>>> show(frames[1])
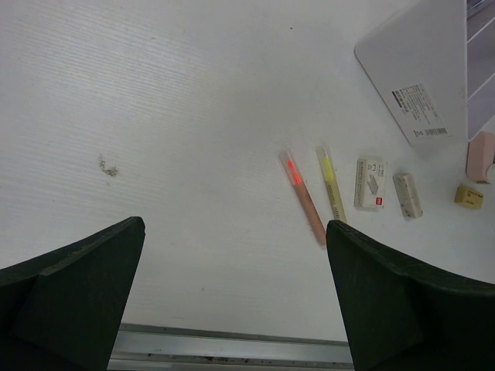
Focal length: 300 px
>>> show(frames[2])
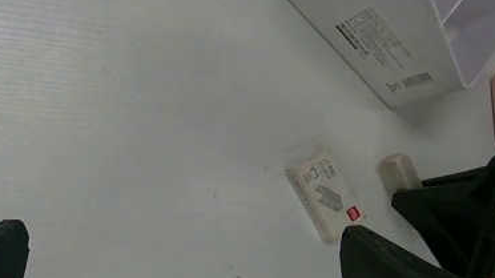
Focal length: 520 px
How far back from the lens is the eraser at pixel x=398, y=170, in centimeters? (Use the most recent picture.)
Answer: 34.9 cm
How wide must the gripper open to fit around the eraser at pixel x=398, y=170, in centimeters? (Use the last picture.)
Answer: 2.4 cm
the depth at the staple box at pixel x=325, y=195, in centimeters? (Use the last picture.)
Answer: 33.6 cm
